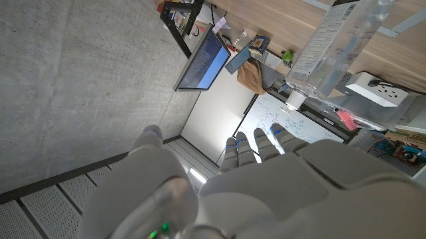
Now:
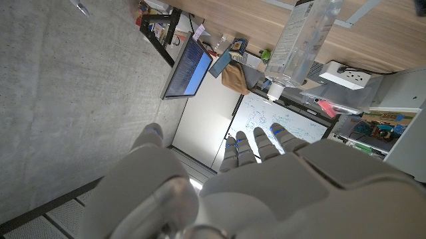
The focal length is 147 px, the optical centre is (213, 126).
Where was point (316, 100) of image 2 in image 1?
[336, 110]
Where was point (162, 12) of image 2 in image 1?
[184, 1]
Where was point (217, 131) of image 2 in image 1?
[226, 128]
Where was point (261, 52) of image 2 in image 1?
[283, 52]
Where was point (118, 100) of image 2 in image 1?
[133, 85]
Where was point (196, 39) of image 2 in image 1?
[215, 32]
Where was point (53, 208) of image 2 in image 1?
[65, 180]
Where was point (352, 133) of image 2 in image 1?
[371, 149]
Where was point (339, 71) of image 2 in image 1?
[370, 84]
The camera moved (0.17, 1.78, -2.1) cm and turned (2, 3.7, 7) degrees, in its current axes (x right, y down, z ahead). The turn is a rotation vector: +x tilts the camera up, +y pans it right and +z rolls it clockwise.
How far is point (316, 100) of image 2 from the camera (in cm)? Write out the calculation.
In image 1: (336, 110)
Lens distortion: small
Without the rotation = (336, 110) rotated by (-2, -3.7, -7) degrees = (318, 102)
Shift in x = 318 − 316 = 2 px, too small to triangulate
Depth by eye ≈ 154.3 cm
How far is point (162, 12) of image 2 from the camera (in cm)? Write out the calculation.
In image 1: (184, 1)
Lens distortion: small, but non-square pixels can throw off triangulation
Depth by eye ≈ 96.9 cm
